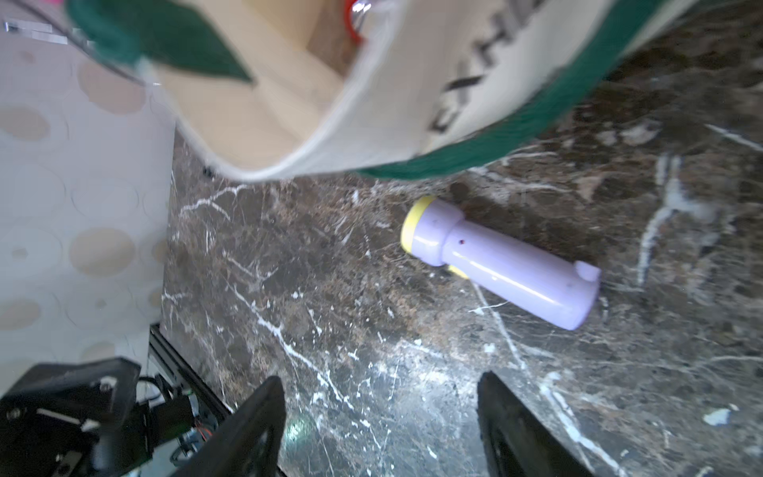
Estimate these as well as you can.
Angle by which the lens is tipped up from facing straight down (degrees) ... 35
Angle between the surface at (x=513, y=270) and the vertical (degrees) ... 83
